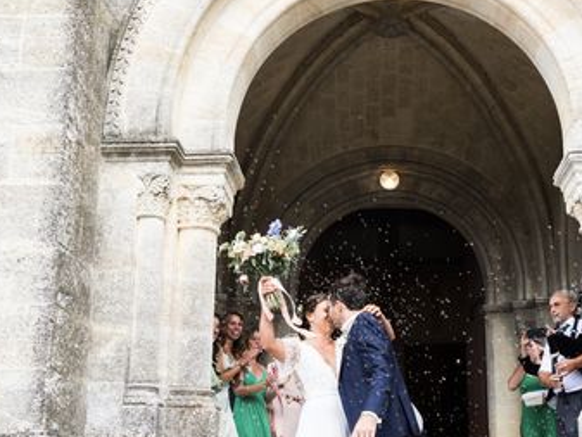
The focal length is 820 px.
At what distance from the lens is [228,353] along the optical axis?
21.6 ft

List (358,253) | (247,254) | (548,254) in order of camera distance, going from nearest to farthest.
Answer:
1. (247,254)
2. (548,254)
3. (358,253)

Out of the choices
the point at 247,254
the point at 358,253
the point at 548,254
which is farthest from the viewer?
the point at 358,253

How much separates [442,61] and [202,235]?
17.6 feet

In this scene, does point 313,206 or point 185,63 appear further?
point 313,206

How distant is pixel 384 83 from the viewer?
1025 centimetres

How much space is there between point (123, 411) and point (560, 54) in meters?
3.79

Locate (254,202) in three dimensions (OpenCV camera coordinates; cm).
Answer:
(-44, -19, 1032)

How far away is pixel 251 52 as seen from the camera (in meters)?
5.99

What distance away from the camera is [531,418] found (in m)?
6.73

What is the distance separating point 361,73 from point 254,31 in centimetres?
443

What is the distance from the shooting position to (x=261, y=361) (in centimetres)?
794

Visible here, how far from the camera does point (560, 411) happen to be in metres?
5.79

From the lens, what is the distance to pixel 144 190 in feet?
18.1

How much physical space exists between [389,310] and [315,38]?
4.65m

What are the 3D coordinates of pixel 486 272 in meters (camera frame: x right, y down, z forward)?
(2.38, 0.65, 9.80)

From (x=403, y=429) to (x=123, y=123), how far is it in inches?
116

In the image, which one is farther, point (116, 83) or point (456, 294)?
point (456, 294)

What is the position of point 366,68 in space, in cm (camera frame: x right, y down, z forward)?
(94, -184, 1018)

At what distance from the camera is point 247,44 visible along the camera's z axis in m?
5.92

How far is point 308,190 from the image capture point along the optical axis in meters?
10.4

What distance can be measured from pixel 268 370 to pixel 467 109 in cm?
480
